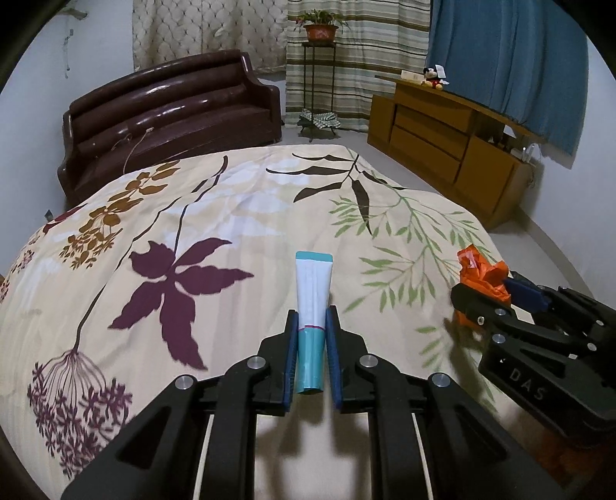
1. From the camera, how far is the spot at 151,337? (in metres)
Maybe 0.136 meters.
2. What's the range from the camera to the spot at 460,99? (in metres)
Around 0.910 meters.
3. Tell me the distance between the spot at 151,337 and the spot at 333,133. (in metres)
It's about 2.332 meters.
